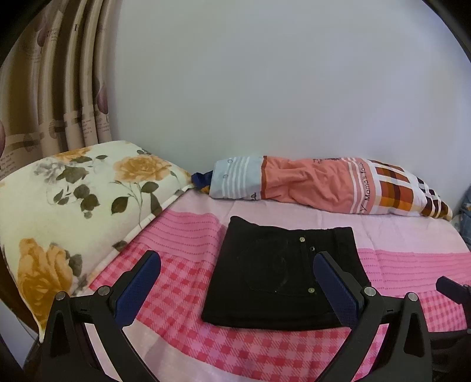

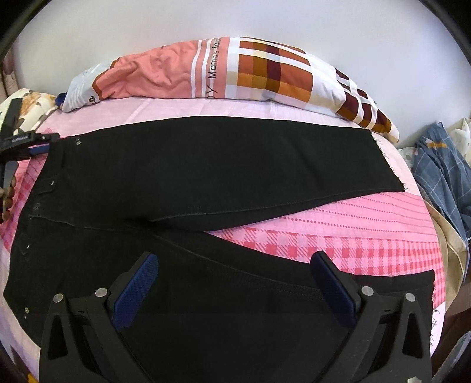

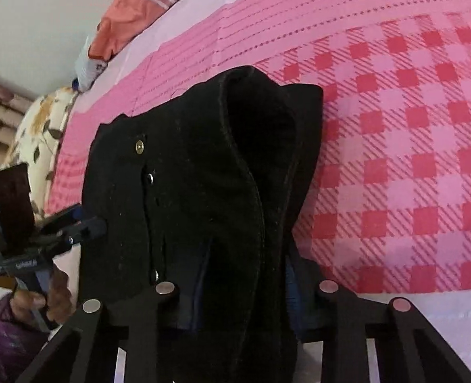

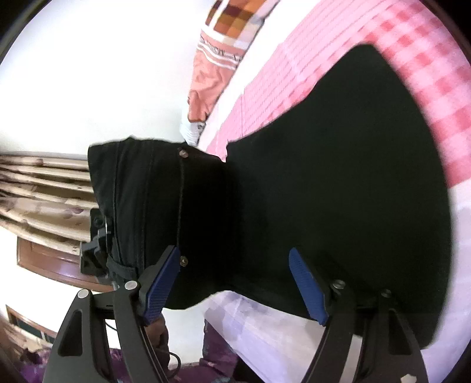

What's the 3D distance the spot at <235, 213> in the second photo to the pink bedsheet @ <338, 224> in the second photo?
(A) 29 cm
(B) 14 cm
B
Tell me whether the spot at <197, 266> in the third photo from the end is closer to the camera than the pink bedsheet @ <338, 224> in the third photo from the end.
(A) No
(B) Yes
B
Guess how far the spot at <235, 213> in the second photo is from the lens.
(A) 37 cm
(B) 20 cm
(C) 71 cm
B
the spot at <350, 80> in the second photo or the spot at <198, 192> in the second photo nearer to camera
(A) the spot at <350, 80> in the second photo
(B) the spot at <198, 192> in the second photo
B
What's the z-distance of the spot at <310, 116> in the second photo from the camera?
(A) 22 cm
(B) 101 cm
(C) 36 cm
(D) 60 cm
C
